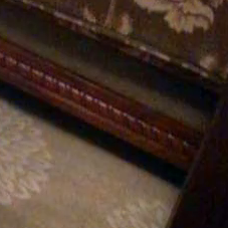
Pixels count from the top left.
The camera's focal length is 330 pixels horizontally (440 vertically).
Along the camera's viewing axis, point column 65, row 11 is 30.2 inches out.
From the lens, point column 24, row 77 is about 35.5 inches away.
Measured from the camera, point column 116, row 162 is 38.6 inches away.
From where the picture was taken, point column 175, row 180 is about 40.7 inches away.
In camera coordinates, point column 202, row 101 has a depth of 35.0 inches.
